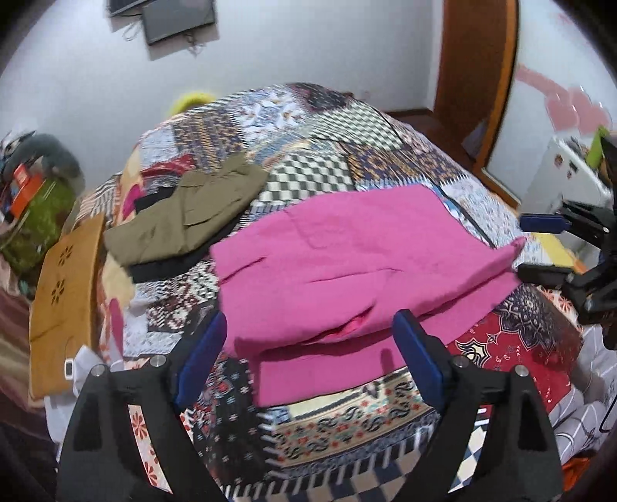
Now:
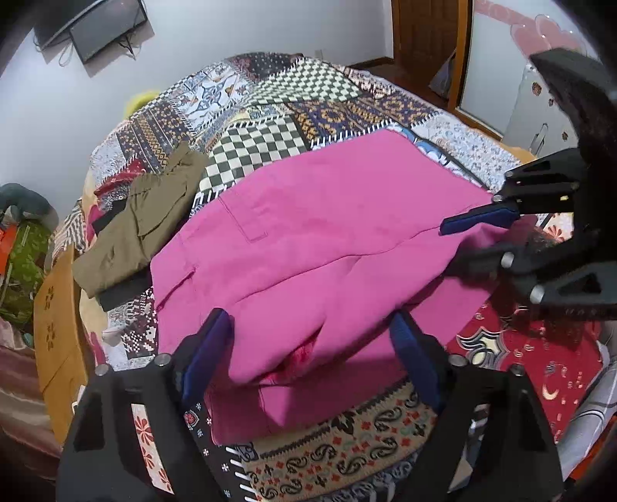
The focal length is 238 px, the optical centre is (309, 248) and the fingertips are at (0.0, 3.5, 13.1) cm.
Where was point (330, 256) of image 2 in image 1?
[374, 268]
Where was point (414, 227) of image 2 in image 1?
[436, 260]
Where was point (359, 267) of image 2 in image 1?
[394, 279]
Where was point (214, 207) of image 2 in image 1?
[281, 217]
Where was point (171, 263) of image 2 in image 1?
[237, 250]
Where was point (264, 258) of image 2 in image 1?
[323, 260]
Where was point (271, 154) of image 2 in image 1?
[324, 185]
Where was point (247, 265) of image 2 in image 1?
[309, 263]
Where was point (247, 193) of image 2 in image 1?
[312, 214]
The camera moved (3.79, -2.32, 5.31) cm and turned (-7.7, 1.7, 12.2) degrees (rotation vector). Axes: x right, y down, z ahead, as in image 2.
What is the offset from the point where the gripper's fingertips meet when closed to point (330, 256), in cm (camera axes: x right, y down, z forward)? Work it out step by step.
Same point in image 1: (374, 268)
Lens distortion: too large to triangulate
Depth ≈ 14.7 cm
Right of the camera = (x − centre x) × depth / focal length = (330 − 309) × 14.7 / 238 = 1.3 cm
Down from the camera = (y − centre y) × depth / focal length = (256 − 248) × 14.7 / 238 = 0.5 cm
From the fingertips = (right, down, depth) − fingertips = (1.3, 0.5, 14.7) − (0.0, 3.5, 13.1) = (1.3, -3.0, 1.6) cm
Would closing now pinch that exact spot? no
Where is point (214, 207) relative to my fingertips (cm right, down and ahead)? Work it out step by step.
Same point in image 1: (281, 217)
Lens distortion: too large to triangulate
Depth ≈ 20.2 cm
Right of the camera ≈ -8.7 cm
Down from the camera ≈ -3.7 cm
From the fingertips = (right, down, depth) − fingertips = (-8.7, -3.7, 20.2) − (0.0, 3.5, 13.1) = (-8.7, -7.2, 7.1) cm
Would closing now pinch that exact spot? no
